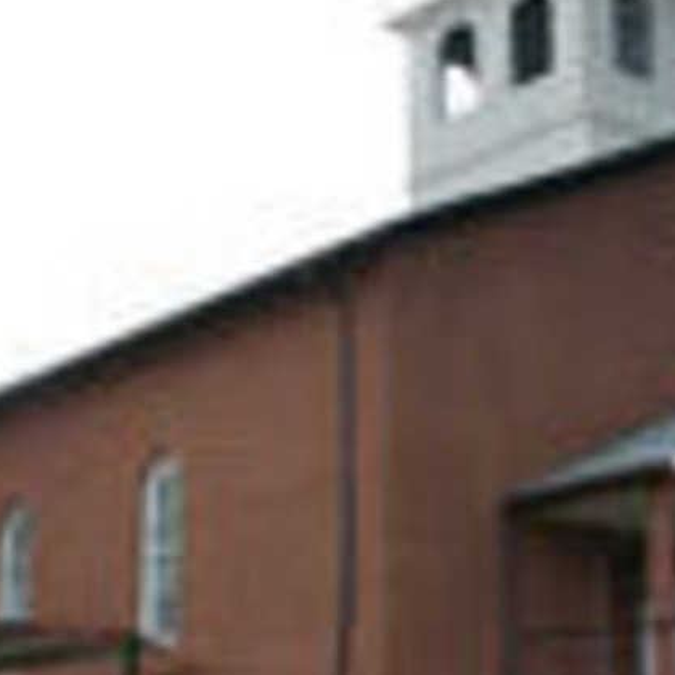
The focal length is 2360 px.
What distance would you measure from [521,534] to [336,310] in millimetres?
2666

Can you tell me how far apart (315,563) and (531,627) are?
2.06 m

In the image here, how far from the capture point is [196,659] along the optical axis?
888 inches

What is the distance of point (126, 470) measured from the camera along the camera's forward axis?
79.9 ft

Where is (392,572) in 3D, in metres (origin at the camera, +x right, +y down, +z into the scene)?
(0.48, 2.05, 20.52)

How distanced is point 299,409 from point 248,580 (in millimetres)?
1711

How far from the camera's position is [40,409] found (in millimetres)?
26084

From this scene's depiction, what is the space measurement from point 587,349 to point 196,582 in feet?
14.4

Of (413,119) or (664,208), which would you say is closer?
(664,208)

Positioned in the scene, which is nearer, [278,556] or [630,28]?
[278,556]

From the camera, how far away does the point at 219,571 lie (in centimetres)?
2255

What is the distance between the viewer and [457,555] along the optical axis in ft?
69.1

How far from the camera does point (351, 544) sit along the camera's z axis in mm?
20962

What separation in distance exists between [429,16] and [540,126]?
118 inches

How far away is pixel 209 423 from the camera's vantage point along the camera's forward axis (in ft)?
76.0

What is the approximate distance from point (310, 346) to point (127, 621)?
381 centimetres

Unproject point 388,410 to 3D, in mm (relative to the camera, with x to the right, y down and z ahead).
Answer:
(448, 648, 20882)

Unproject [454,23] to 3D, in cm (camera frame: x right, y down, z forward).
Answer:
(147, -396, 2990)

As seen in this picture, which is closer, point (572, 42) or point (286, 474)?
point (286, 474)

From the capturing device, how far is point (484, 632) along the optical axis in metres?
21.2

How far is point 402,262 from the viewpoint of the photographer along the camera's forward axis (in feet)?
70.2
